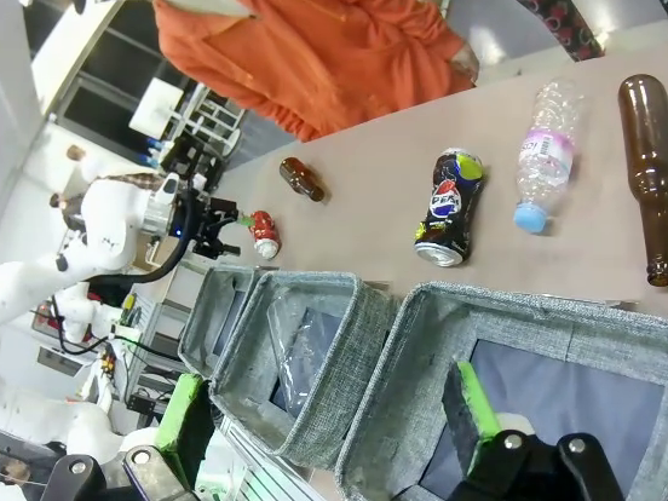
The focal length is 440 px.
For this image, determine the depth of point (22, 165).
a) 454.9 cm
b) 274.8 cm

a)

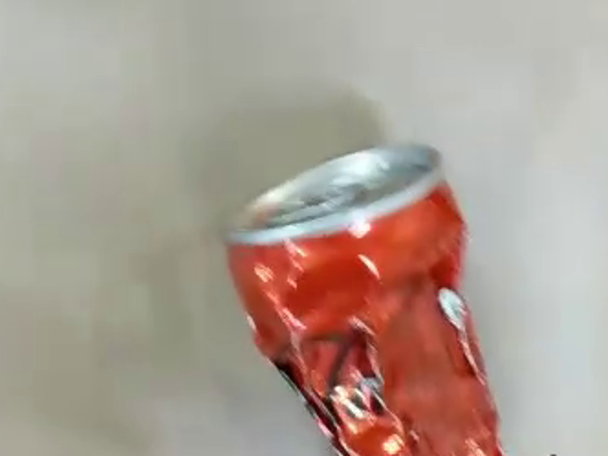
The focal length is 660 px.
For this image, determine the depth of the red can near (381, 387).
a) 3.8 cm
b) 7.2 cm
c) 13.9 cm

c)

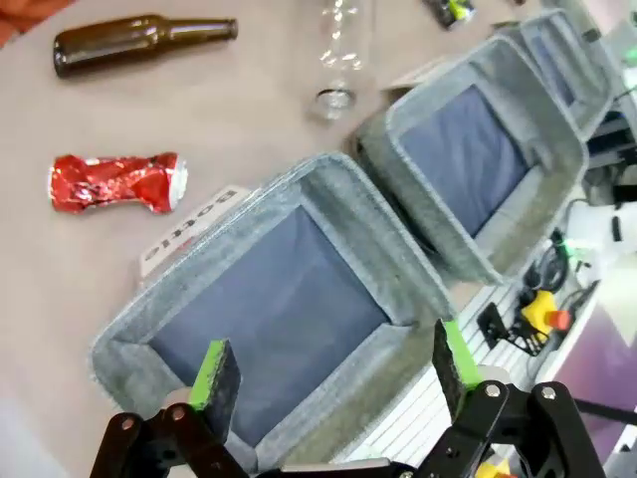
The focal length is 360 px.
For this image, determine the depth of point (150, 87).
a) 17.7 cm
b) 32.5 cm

b)

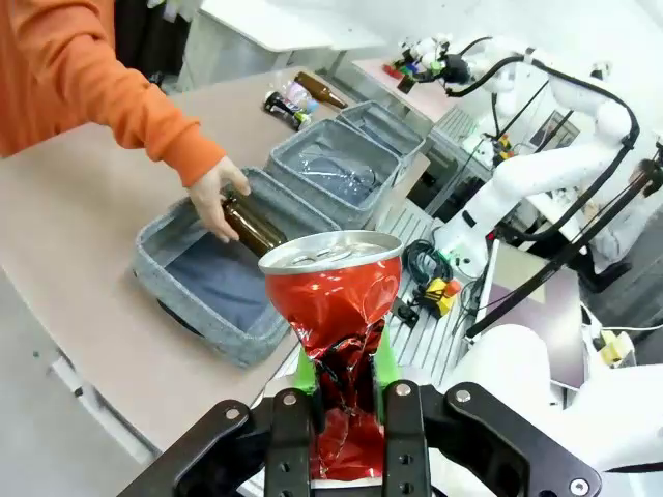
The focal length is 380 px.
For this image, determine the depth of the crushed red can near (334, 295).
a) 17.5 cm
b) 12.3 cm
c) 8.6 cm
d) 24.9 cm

b)

